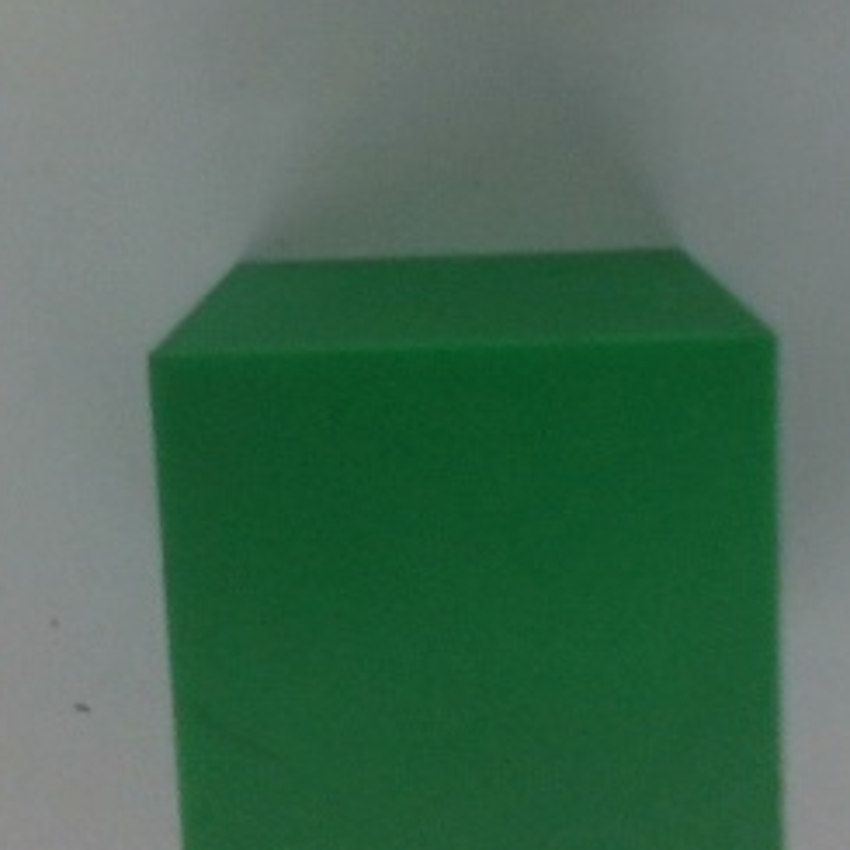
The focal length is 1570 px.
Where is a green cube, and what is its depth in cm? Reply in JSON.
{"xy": [470, 428], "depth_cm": 13.0}
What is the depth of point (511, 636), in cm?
13.3
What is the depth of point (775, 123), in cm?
16.9
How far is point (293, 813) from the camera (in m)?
0.136
